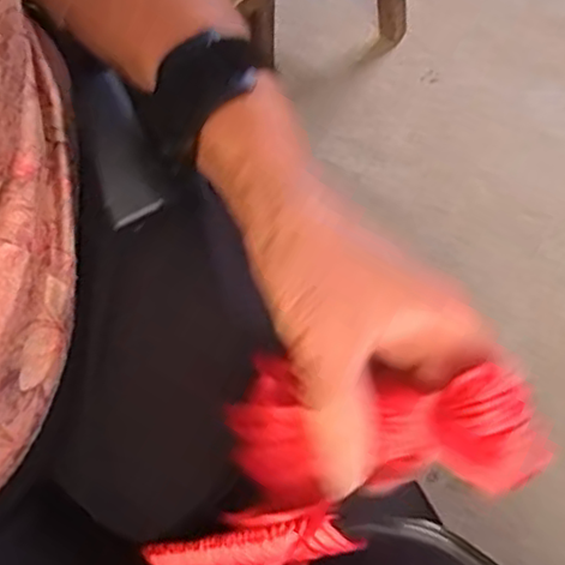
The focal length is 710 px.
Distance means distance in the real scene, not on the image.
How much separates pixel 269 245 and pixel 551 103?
32.82 inches

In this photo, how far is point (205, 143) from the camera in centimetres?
30.5

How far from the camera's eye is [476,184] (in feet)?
3.083

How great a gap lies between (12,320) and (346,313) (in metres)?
0.123

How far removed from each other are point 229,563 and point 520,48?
2.979ft

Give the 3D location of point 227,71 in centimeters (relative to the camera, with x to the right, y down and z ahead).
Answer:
(-2.4, -9.2, 29.6)

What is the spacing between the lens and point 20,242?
0.870ft

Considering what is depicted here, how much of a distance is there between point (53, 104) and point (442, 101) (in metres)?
0.776

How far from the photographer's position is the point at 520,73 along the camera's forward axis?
100.5cm

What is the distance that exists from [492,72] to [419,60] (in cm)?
10.6

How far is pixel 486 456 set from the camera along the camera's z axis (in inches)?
10.71

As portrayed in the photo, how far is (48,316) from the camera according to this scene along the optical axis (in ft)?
0.979

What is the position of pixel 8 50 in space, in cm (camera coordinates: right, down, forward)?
(-9.7, -8.2, 23.8)

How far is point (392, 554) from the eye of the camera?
371 mm

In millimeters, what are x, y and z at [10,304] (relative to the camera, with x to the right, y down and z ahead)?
(-99, 7, 259)

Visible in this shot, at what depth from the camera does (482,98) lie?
3.240ft

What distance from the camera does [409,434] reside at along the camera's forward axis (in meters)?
0.287
